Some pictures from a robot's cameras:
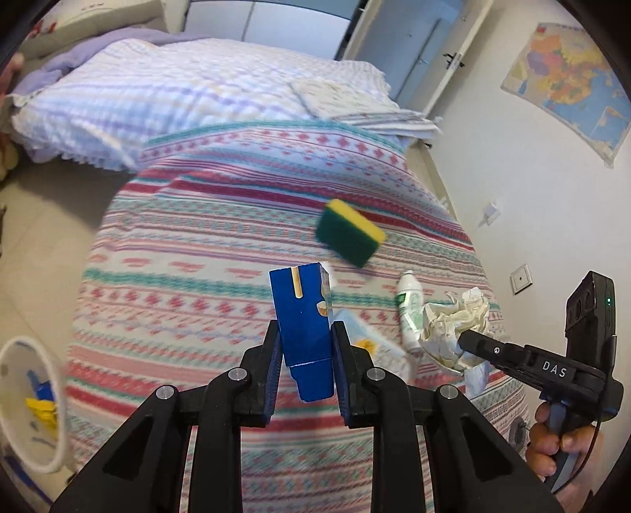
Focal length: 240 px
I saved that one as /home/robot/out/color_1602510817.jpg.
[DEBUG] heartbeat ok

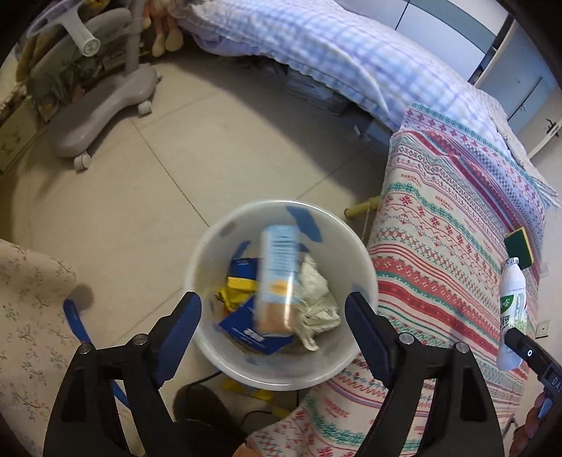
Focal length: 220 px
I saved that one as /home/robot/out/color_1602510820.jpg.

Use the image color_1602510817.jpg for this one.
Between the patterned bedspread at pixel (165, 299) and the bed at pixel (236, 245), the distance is 0.114 m.
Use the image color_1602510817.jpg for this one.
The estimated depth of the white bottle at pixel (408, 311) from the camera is 0.298 m.
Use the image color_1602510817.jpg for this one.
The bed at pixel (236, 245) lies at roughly 0.301 m from the camera.
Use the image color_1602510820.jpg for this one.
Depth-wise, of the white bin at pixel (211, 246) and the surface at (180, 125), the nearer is the white bin at pixel (211, 246).
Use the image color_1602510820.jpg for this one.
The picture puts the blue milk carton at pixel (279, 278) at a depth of 0.224 m.
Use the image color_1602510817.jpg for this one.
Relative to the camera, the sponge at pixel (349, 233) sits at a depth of 0.311 m.
